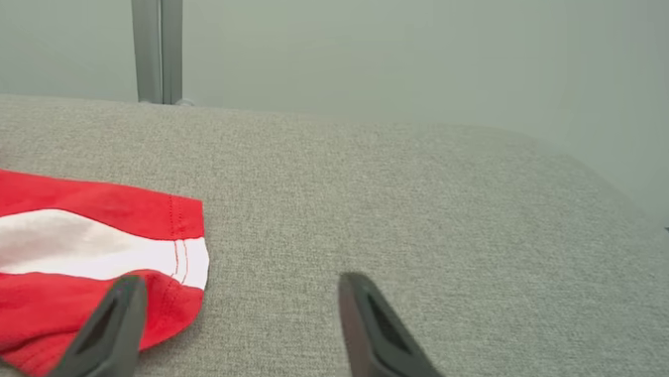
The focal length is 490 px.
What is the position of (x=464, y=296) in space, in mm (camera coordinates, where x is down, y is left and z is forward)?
(55, -64, 260)

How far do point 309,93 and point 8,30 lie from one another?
447 millimetres

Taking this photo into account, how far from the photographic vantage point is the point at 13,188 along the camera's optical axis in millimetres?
220

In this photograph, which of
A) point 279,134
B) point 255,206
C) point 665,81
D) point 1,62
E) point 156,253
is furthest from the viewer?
point 665,81

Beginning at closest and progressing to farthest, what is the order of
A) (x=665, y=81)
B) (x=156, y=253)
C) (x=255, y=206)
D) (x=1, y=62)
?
1. (x=156, y=253)
2. (x=255, y=206)
3. (x=1, y=62)
4. (x=665, y=81)

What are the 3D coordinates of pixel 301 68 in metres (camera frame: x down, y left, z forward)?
(-0.173, 0.049, 0.749)

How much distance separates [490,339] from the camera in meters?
0.24

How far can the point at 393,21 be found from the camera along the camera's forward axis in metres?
0.73

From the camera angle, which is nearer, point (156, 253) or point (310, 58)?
point (156, 253)

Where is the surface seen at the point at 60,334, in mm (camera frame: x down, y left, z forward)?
(55, 103, 166)

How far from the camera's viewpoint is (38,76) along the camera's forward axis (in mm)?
680

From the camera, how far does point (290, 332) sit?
21.4 centimetres

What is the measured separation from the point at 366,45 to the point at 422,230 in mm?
495

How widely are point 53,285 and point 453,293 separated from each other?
0.19 meters

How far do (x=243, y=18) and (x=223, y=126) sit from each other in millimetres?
358

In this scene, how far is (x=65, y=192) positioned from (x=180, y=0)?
516 millimetres

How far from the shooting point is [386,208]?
318 mm

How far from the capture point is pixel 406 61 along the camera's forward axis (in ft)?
2.51

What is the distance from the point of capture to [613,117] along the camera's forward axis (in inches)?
33.60

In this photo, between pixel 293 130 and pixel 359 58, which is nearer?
pixel 293 130

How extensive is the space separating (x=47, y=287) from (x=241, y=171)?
0.542 ft

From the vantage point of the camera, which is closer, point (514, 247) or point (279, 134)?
point (514, 247)

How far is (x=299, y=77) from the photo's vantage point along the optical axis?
0.75 metres
